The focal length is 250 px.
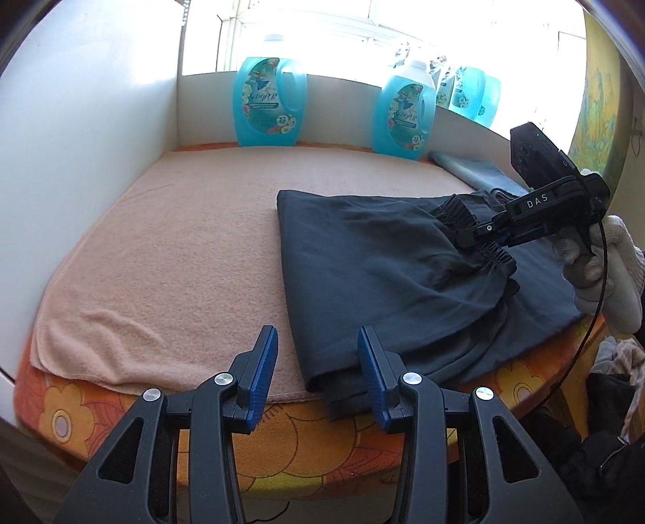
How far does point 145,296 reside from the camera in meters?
0.168

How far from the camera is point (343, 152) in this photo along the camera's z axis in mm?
511

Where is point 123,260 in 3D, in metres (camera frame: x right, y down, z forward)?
(-0.195, -0.008, 0.194)

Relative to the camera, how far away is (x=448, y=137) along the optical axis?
609 millimetres

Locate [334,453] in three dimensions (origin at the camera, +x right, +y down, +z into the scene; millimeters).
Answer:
(10, 103, 110)

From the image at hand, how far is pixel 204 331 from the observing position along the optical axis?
15.5 centimetres

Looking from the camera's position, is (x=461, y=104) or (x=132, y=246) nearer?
(x=132, y=246)

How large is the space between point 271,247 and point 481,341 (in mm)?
206

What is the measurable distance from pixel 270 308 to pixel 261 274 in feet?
0.117

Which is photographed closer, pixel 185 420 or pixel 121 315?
pixel 185 420

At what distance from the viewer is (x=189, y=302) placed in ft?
0.561

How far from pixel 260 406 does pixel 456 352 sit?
0.146 metres

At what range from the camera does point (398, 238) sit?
9.29 inches

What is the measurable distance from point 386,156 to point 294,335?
1.727 feet

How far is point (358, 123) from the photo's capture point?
0.565 meters

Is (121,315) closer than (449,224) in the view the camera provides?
Yes

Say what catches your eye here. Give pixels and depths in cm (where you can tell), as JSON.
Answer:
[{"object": "peach blanket", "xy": [182, 242], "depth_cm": 22.3}, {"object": "white panel", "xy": [81, 141]}, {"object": "folded grey-blue cloth", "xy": [472, 169]}]

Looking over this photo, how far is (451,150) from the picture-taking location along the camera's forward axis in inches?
25.11
